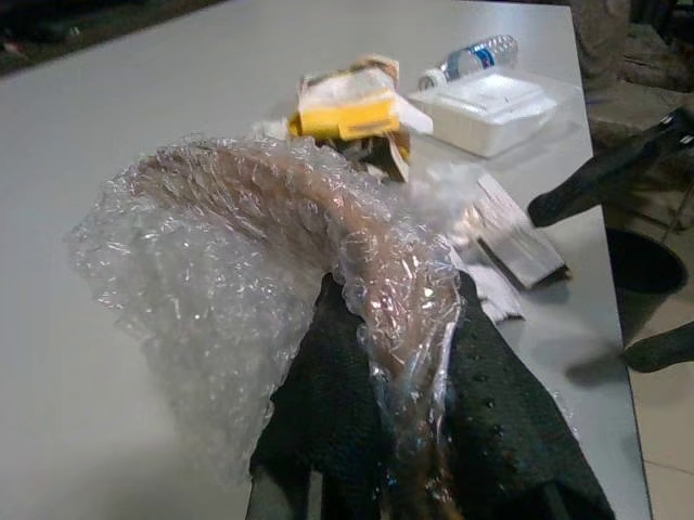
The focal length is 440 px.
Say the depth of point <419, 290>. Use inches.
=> Point <419, 290> sits about 2.7 in away.
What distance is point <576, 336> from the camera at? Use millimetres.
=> 240 mm, roughly.
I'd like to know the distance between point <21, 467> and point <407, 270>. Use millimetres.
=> About 210 mm apart.
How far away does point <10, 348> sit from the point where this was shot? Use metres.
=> Roughly 0.238 m from the viewpoint.
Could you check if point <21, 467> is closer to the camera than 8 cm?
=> no
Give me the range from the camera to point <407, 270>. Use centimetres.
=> Somewhere near 7.1 cm.
